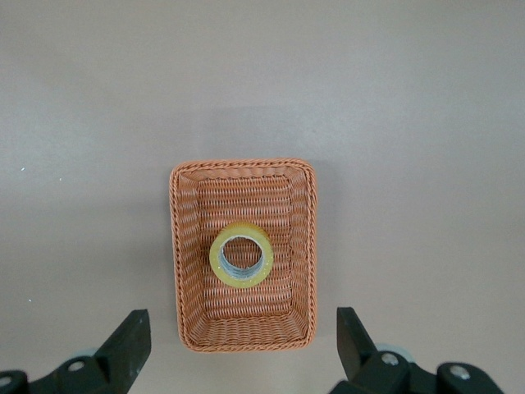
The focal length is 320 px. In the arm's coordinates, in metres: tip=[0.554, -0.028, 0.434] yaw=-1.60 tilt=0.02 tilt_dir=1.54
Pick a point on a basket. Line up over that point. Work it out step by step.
Basket: pixel (268, 193)
Spot straight below the gripper: (260, 204)
Error right in the image ≈ 0.014 m
Error up in the image ≈ 0.020 m
Image right, in the arm's axes = (cos(yaw), sin(yaw)) = (cos(-1.60), sin(-1.60)) = (-0.029, -1.000)
Image up, in the arm's axes = (-sin(yaw), cos(yaw)) = (1.000, -0.029)
Move = error right × image right + error up × image up = 0.014 × (-0.029, -1.000) + 0.020 × (1.000, -0.029) = (0.020, -0.015) m
Target = tip + move = (0.554, -0.028) + (0.020, -0.015) = (0.574, -0.043) m
Distance to move = √(0.020² + (-0.015)²) = 0.025 m
Lined up before the move (within 0.02 m)? 0.025 ≥ 0.02, so no
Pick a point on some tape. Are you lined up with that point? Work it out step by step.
Tape: pixel (235, 277)
Spot straight below the gripper: (260, 204)
Error right in the image ≈ -0.045 m
Error up in the image ≈ -0.125 m
Image right, in the arm's axes = (cos(yaw), sin(yaw)) = (cos(-1.60), sin(-1.60)) = (-0.029, -1.000)
Image up, in the arm's axes = (-sin(yaw), cos(yaw)) = (1.000, -0.029)
Move = error right × image right + error up × image up = -0.045 × (-0.029, -1.000) + (-0.125) × (1.000, -0.029) = (-0.124, 0.049) m
Target = tip + move = (0.554, -0.028) + (-0.124, 0.049) = (0.430, 0.021) m
Distance to move = √((-0.124)² + 0.049²) = 0.133 m
Lined up (within 0.02 m)? 0.133 ≥ 0.02, so no
